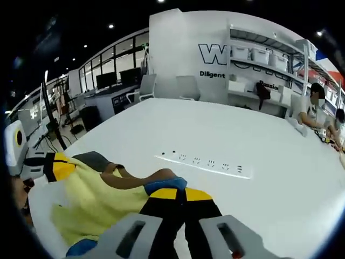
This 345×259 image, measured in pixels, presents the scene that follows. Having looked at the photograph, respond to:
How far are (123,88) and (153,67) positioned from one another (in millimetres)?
847

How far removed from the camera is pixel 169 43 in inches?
72.83

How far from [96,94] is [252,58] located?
117.73 inches

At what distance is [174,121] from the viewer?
0.529 meters

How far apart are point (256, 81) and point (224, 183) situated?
2.420 metres

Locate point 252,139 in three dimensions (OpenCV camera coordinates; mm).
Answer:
(294, 17, 387)

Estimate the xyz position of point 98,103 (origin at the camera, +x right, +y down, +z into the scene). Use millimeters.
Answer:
(-1572, -618, 1769)

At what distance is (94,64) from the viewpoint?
10.462ft

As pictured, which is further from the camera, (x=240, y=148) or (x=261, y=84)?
(x=261, y=84)

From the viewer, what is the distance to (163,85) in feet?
7.737

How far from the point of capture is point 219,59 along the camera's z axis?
181.3 centimetres

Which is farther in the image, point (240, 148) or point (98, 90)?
point (98, 90)

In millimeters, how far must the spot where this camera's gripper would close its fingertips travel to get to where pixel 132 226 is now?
92

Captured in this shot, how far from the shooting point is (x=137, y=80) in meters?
2.100

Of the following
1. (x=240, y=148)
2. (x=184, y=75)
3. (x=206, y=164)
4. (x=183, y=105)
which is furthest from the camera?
(x=184, y=75)

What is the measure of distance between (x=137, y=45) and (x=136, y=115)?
336.1 cm

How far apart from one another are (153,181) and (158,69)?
2.595m

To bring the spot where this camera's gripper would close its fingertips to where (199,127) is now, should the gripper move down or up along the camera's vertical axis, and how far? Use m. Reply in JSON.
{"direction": "up", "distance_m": 0.088}

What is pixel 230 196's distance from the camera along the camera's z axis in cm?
20.8

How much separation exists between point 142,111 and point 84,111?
7.087 ft

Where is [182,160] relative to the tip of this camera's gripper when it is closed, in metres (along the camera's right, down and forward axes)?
(-0.001, 0.017, 0.185)

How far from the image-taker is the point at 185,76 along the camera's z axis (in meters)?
1.667

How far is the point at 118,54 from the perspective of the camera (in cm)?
277.4

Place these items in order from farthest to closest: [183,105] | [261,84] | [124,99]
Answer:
[124,99] > [261,84] > [183,105]

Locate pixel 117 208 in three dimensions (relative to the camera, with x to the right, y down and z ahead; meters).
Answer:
(-0.072, 0.085, 0.098)

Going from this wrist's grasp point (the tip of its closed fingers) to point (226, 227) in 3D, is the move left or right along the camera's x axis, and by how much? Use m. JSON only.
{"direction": "right", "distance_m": 0.017}

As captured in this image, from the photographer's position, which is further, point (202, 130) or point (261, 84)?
point (261, 84)
